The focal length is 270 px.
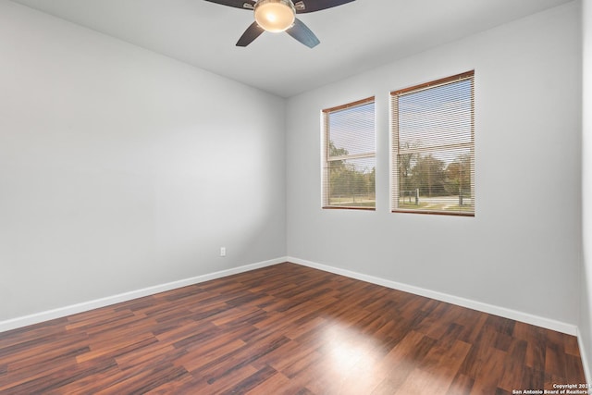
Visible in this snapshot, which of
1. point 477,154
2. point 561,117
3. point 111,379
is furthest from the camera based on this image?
point 477,154

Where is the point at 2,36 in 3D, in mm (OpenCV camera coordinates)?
(-2505, -1373, 2291)

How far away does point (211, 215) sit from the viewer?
372cm

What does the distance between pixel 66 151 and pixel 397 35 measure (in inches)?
137

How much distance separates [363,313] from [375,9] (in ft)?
9.33

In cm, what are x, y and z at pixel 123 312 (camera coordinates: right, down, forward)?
(-173, 115, 270)

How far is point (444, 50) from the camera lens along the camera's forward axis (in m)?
2.94

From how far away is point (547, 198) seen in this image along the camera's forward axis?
2363 millimetres

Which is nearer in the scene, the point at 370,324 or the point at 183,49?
the point at 370,324

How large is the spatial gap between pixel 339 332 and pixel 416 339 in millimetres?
614

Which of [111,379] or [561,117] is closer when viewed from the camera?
[111,379]

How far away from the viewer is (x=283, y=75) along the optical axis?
3.75m

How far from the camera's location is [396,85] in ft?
10.9

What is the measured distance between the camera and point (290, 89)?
428 cm

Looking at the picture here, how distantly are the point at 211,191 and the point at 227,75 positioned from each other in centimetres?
166

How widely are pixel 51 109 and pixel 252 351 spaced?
2840mm

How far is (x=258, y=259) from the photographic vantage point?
4.31 metres

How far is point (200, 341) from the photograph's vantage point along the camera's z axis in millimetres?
2160

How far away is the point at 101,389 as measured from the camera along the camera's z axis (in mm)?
1622

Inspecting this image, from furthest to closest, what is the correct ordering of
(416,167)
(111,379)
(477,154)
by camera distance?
(416,167)
(477,154)
(111,379)

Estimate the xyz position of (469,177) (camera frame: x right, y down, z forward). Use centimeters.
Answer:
(184, -22, 284)

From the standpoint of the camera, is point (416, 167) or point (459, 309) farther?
point (416, 167)

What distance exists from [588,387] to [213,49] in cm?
418
